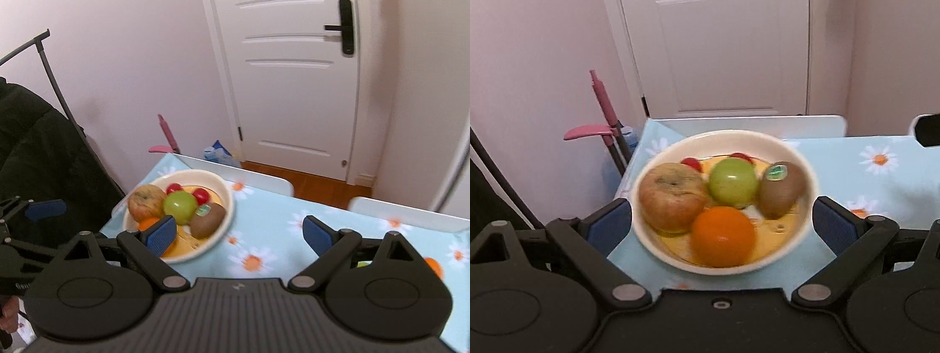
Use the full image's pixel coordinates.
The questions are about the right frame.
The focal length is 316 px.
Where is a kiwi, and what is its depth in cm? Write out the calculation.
Pixel: (783, 188)
Edge pixels: (759, 209), (799, 166)
Size in the image = sqrt((799 - 759)^2 + (209 - 166)^2) = 59 px
Real size: about 6.4 cm
Depth = focal length * real size / size in the image = 316 * 6.4 / 59 = 34.3 cm
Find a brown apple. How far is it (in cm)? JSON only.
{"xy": [672, 197], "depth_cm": 28.5}
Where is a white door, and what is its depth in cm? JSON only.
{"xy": [722, 7], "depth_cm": 117.3}
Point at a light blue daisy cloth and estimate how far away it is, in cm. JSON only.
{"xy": [886, 176], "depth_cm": 35.7}
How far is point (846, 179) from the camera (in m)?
0.365
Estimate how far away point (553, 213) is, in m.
0.844
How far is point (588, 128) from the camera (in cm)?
57.3
